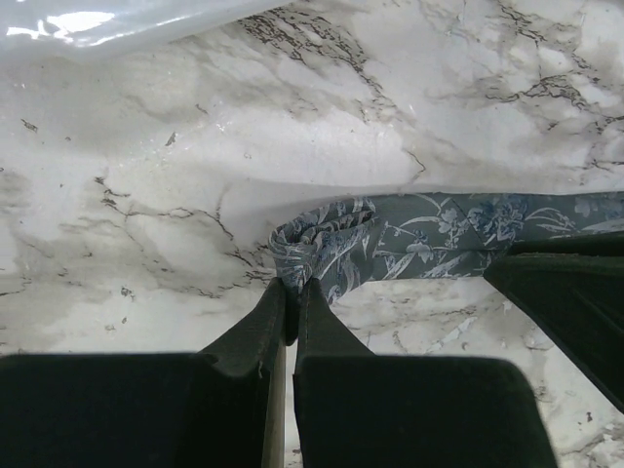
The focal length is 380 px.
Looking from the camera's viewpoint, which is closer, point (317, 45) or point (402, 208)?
point (317, 45)

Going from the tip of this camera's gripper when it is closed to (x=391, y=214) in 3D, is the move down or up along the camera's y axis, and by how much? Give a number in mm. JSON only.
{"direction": "up", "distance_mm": 31}

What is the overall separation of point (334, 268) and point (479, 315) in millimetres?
122

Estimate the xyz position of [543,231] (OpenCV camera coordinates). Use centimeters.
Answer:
(13.1, -0.4, 21.7)

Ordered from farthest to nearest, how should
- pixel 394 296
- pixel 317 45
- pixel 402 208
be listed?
1. pixel 394 296
2. pixel 402 208
3. pixel 317 45

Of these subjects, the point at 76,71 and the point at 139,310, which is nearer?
the point at 76,71

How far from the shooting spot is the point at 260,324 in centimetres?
9.7

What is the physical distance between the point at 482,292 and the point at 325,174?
0.124m

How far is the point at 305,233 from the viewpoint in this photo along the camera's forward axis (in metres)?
0.162

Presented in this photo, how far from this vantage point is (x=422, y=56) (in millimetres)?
190

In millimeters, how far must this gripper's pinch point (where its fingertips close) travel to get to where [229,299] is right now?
61

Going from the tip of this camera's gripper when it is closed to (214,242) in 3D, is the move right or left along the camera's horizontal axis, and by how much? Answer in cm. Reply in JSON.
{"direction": "left", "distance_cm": 4.3}

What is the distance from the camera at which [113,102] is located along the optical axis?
163 millimetres

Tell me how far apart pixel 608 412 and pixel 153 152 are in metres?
0.364

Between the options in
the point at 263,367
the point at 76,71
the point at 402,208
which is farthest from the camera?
the point at 402,208

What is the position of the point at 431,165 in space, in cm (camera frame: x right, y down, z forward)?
(6.3, -4.0, 20.6)

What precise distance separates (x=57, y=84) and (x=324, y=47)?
11.6 centimetres

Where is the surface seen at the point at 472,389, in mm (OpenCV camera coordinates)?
(13, 13, 32)

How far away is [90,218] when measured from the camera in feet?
0.562

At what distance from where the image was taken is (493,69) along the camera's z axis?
0.660 feet

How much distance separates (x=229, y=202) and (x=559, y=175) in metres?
0.194

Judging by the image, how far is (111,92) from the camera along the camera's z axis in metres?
0.162

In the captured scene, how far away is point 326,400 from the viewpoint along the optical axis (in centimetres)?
3.1

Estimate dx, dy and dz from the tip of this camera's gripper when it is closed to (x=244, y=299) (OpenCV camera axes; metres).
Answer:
(-0.030, 0.013, 0.049)

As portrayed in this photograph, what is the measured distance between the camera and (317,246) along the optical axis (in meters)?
0.156

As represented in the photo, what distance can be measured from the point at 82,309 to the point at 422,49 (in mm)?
209

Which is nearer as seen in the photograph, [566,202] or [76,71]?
[76,71]
